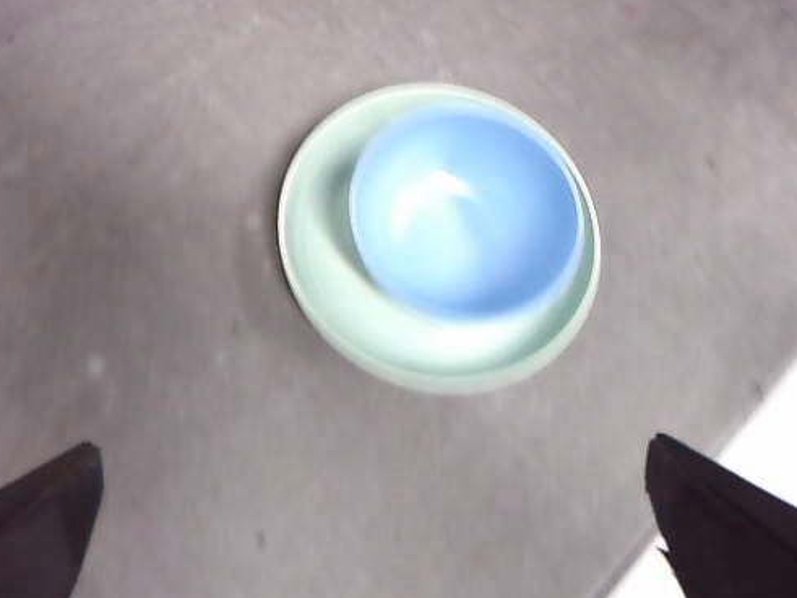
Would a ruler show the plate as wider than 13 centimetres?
Yes.
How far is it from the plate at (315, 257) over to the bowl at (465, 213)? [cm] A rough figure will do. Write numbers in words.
Ten centimetres.
